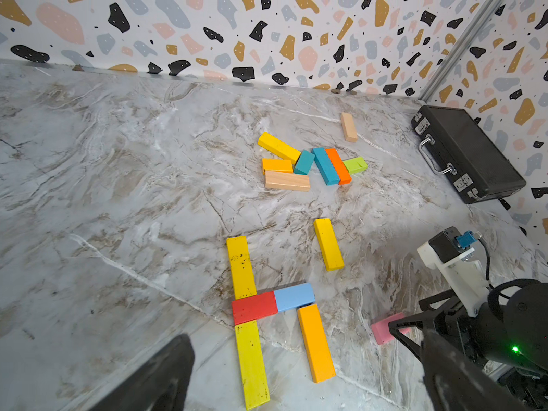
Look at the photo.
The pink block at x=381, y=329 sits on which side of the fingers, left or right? right
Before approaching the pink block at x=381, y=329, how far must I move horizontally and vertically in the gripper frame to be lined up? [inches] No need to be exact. 5 right, 9 down
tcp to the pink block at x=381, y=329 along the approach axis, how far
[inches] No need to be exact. 7
